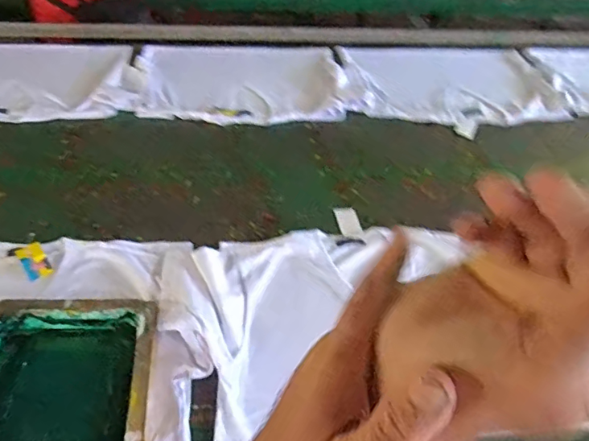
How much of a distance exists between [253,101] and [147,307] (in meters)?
0.639

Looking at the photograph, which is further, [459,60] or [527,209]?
[459,60]

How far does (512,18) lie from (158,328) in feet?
5.597

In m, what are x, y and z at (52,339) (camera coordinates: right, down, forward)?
(-0.342, 0.168, 0.669)

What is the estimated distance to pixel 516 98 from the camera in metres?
1.269

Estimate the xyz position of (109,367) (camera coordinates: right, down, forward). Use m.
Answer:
(-0.257, 0.203, 0.660)

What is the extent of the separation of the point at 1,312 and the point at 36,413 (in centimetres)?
16.2

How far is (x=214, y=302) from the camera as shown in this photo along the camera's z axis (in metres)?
0.731

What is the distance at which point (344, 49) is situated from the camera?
1372mm

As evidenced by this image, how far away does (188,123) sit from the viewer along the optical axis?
109.5cm

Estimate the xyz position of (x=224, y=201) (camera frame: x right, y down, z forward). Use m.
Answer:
(-0.132, -0.034, 0.918)

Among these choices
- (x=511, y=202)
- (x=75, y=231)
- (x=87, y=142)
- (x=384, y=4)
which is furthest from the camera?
(x=384, y=4)

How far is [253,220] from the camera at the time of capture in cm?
88.8

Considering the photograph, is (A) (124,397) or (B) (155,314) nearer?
(A) (124,397)

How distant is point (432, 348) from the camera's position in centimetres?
22.1

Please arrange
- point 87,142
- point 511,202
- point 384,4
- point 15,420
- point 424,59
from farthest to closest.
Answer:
1. point 384,4
2. point 424,59
3. point 87,142
4. point 15,420
5. point 511,202

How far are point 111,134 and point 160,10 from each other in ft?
2.878

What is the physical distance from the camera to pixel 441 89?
1287 mm

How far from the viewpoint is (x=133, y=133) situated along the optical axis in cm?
104.7

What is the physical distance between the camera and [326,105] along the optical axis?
45.94 inches

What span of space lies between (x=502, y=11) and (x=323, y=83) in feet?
3.177

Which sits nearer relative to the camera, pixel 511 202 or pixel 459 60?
pixel 511 202

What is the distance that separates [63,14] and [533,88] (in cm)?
137.5
